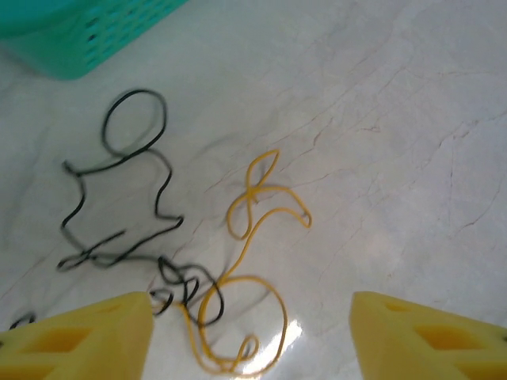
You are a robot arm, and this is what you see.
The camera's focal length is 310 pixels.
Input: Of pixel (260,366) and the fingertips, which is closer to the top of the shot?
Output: the fingertips
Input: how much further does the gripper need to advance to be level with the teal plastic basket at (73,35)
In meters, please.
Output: 0.060 m
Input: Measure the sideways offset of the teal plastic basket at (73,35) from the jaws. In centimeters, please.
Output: left by 6.6 cm
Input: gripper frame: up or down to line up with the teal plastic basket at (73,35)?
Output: up
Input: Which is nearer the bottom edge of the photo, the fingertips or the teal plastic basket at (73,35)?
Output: the fingertips
